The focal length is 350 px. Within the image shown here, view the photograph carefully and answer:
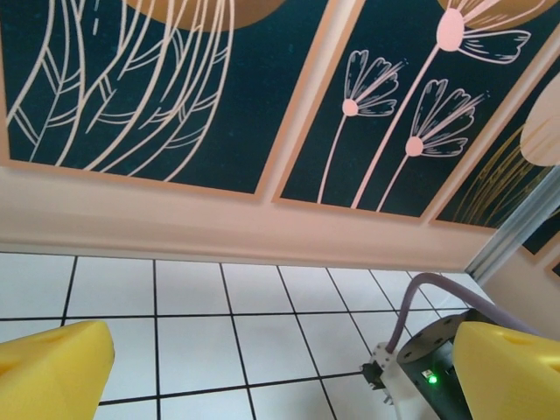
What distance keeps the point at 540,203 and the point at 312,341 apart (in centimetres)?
59.8

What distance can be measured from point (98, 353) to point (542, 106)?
734 millimetres

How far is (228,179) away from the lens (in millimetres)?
500

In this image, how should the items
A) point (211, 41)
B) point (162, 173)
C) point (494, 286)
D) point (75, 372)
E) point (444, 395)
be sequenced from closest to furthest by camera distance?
1. point (75, 372)
2. point (444, 395)
3. point (211, 41)
4. point (162, 173)
5. point (494, 286)

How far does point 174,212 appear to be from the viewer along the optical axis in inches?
19.96

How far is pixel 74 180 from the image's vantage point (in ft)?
1.43

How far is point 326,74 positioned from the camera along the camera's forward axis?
44.2 centimetres

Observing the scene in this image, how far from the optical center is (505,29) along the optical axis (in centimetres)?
47.4

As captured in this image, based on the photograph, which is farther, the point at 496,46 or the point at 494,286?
the point at 494,286

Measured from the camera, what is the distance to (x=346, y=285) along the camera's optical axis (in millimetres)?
611

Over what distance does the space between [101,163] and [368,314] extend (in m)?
0.46

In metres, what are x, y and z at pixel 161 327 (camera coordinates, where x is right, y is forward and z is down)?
(-0.143, 0.423, 0.142)

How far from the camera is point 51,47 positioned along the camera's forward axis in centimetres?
34.4

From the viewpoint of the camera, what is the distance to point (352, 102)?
0.48 meters

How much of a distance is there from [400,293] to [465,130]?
0.31 metres

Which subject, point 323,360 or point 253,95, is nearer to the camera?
point 253,95

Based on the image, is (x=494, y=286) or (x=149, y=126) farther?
(x=494, y=286)

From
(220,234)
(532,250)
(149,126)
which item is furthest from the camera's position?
(532,250)

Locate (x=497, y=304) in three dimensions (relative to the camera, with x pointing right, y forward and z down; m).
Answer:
(0.512, 0.801, 0.215)

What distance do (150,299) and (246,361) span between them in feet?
0.48

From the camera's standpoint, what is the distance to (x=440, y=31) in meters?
0.45

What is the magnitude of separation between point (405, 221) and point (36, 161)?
603 mm

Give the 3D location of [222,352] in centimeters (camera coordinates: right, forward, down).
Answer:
(-6.9, 42.6, 17.3)
